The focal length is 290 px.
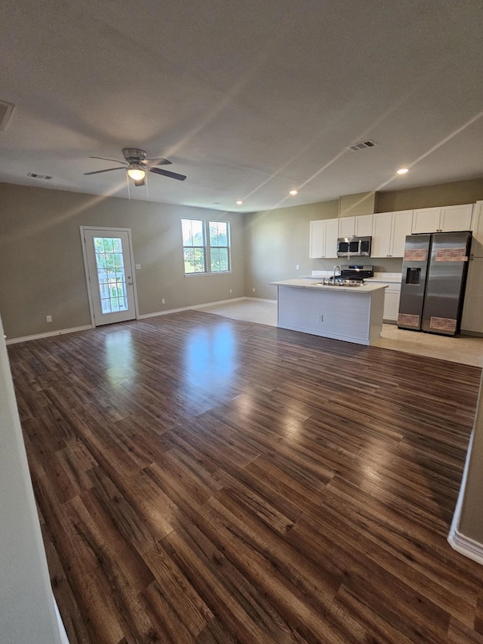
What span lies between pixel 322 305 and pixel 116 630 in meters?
4.73

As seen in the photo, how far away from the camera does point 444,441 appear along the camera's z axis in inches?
92.9

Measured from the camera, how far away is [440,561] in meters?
1.49

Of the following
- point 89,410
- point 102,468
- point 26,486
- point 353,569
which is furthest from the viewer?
point 89,410

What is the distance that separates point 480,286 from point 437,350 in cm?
160

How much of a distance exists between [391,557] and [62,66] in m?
3.61

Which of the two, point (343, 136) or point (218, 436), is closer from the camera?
point (218, 436)

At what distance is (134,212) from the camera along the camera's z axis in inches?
263

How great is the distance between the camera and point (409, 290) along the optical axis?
18.1ft

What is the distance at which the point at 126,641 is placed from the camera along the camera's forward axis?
48.5 inches

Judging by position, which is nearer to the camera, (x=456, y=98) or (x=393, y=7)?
(x=393, y=7)

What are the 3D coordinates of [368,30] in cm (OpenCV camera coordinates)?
(75, -173, 166)

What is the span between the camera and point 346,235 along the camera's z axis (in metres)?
6.48

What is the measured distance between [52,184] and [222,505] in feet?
19.1

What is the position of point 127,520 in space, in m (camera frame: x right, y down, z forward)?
(-0.68, 1.18, 1.78)

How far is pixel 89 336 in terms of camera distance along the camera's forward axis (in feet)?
18.7

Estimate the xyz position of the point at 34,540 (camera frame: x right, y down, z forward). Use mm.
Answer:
(-624, 656, 900)

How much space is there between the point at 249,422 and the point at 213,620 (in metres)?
1.47

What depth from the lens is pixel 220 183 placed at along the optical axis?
5.24m

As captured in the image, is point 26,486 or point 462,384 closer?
point 26,486

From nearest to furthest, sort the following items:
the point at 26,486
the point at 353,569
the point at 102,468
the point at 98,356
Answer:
the point at 26,486, the point at 353,569, the point at 102,468, the point at 98,356

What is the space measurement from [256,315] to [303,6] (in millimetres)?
5911

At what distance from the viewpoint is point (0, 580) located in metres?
0.78
